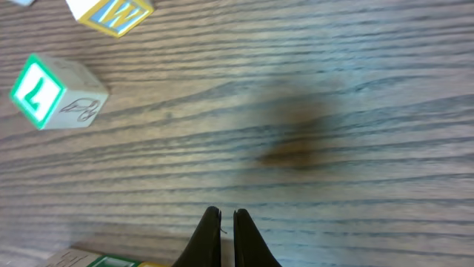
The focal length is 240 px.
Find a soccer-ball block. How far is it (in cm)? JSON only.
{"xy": [60, 95], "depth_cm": 12.3}
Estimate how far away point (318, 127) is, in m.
0.120
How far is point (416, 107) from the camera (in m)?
0.108
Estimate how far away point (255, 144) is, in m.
0.129
